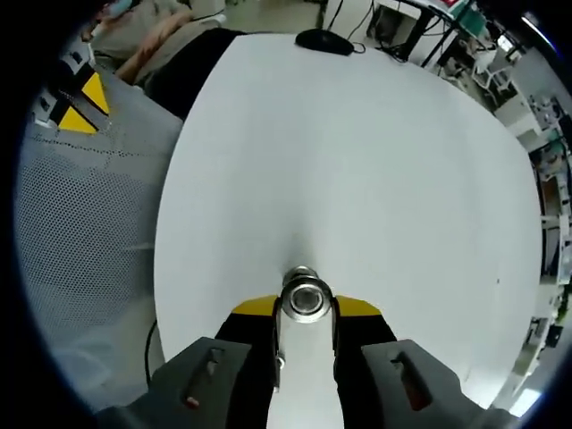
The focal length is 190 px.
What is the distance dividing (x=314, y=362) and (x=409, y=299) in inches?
5.52

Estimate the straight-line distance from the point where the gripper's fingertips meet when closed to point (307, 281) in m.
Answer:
0.009

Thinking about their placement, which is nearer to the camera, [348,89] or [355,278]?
[355,278]

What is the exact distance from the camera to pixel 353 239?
0.657ft

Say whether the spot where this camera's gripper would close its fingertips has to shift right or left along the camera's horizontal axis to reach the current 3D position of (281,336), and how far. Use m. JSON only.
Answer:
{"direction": "left", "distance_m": 0.030}

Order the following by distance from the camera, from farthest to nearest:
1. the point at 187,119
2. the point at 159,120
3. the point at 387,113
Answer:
the point at 387,113, the point at 187,119, the point at 159,120

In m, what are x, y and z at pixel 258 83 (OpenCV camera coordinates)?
(-0.062, -0.199, 0.232)

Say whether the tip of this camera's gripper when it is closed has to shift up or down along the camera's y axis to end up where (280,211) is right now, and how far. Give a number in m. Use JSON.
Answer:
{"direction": "up", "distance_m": 0.059}

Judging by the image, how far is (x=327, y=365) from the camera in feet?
0.565

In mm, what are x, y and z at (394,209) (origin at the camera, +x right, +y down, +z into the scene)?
(116, -6, 210)

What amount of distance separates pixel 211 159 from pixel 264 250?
4.99 inches

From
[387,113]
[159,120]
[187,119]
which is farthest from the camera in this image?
[387,113]

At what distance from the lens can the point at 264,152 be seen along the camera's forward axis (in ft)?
0.693

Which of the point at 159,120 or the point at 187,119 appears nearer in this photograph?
the point at 159,120

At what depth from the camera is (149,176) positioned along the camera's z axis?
0.634ft

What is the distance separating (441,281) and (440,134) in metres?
0.245

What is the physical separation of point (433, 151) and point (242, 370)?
0.334 m

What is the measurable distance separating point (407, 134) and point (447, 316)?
11.33 inches

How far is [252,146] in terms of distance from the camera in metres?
0.212

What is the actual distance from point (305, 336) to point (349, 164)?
0.205 metres

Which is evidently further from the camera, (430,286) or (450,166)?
(450,166)

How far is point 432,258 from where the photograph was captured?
20.3 centimetres

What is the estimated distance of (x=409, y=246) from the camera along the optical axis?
8.01 inches

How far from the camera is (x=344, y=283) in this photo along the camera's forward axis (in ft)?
0.627

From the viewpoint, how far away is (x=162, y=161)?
0.207 metres

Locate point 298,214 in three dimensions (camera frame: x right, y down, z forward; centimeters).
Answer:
(0.0, 0.0, 20.1)

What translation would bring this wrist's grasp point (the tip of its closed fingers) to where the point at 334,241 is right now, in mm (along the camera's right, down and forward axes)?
(27, -26, 71)
